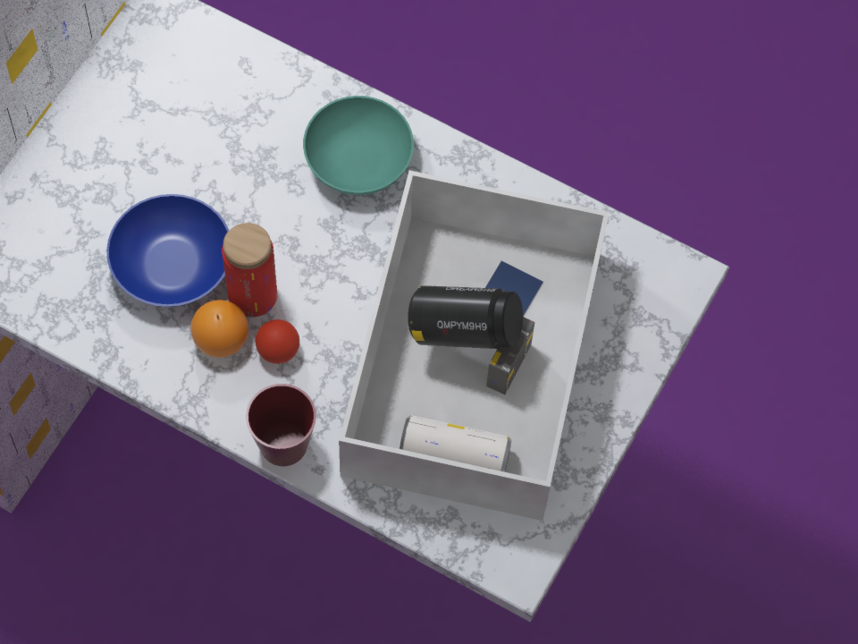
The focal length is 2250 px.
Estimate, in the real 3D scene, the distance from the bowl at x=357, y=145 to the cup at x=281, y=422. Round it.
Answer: Just about 0.4 m.
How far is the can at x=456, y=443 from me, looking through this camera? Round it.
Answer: I'd estimate 2.8 m.
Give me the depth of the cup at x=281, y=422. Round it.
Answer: The camera is 2.8 m from the cup at x=281, y=422.
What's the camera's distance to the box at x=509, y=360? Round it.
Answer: Close to 2.8 m.
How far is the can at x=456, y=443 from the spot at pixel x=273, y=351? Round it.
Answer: Just about 0.3 m.
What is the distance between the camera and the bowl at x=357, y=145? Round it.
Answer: Maybe 3.0 m.
